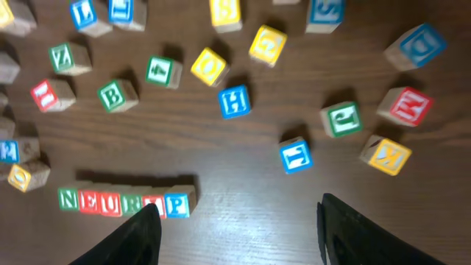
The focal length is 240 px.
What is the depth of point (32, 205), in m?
0.362
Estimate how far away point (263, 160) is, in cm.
29.6
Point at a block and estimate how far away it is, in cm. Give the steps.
Position in the image: (421, 44)
Endpoints: (404, 34), (426, 63)
Size in pixels = sqrt((426 - 404)^2 + (63 - 34)^2) = 36 px
True size ≈ 3.5 cm
Distance from the camera = focal length * true size / size in pixels = 240 * 3.5 / 36 = 23.3 cm
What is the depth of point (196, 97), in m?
0.299
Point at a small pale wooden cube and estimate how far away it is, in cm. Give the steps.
Position in the image: (28, 176)
Endpoints: (26, 162), (32, 189)
Size in pixels = sqrt((32 - 26)^2 + (189 - 162)^2) = 28 px
True size ≈ 3.8 cm
Distance from the camera = focal length * true size / size in pixels = 240 * 3.8 / 28 = 32.6 cm
